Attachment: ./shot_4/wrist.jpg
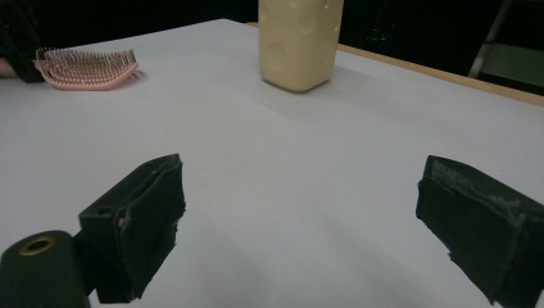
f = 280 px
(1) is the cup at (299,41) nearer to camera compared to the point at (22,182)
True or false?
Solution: false
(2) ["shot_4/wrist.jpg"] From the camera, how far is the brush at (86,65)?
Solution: approx. 36.4 cm
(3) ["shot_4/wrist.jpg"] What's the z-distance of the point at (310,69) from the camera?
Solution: approx. 33.3 cm
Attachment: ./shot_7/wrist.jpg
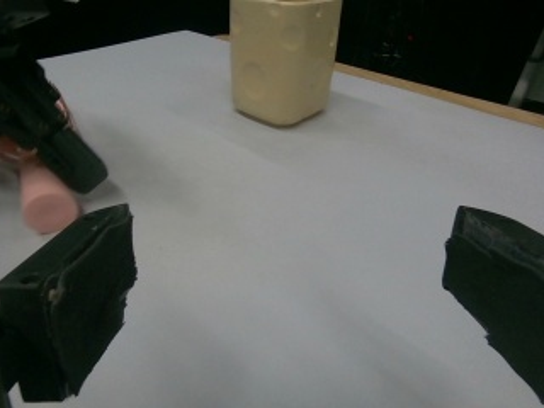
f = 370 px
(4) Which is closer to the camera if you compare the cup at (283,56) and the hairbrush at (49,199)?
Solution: the hairbrush
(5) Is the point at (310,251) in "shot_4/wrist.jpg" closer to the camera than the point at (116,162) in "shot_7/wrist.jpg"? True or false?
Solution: true
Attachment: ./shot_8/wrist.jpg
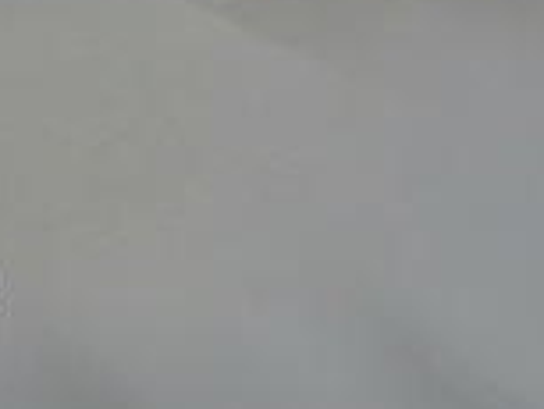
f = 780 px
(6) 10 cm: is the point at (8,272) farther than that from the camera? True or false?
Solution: true
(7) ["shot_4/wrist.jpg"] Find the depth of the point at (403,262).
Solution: approx. 17.0 cm
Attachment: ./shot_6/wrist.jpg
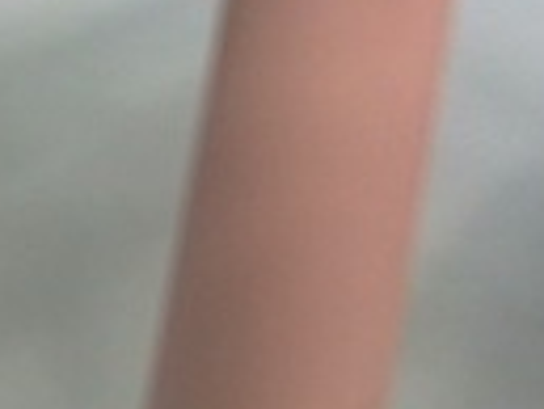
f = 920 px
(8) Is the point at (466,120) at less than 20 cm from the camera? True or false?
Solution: false
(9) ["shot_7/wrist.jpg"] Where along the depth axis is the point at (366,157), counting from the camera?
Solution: approx. 31.9 cm
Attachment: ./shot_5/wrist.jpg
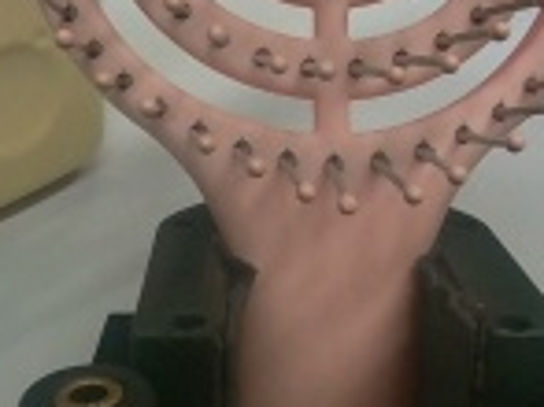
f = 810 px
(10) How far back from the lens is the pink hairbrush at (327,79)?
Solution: approx. 8.6 cm
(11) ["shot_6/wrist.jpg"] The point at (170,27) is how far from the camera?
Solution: approx. 31.7 cm
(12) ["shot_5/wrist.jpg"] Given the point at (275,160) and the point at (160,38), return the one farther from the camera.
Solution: the point at (160,38)
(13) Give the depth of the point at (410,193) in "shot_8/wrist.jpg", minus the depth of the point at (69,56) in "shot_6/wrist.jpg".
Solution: -4.9 cm
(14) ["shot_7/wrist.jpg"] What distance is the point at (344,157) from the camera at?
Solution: approx. 31.8 cm
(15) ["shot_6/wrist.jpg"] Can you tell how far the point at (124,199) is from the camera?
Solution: approx. 24.5 cm
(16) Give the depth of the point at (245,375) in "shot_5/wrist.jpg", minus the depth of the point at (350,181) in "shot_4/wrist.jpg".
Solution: -13.4 cm
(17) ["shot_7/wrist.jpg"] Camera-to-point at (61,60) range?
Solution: approx. 51.2 cm
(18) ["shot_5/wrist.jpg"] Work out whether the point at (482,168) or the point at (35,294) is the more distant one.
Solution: the point at (482,168)
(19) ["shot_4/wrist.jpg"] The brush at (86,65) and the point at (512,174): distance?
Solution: approx. 48.4 cm
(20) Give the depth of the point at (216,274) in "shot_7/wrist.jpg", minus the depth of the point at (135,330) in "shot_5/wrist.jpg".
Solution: 13.2 cm
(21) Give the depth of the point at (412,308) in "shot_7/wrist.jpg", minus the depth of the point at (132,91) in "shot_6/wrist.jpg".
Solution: -8.9 cm
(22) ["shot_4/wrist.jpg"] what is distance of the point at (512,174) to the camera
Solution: approx. 23.5 cm
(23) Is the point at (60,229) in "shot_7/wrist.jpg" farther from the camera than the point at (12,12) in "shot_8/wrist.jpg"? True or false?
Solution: false
